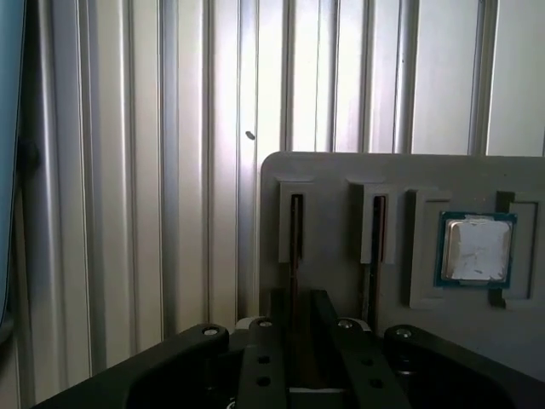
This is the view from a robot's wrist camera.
the surface at column 336, row 61 camera depth:
16.8 cm
distance the surface at column 12, row 272 to the surface at column 16, row 316:
2.4 cm
lens-to-surface at column 515, row 107 distance:
17.0 cm
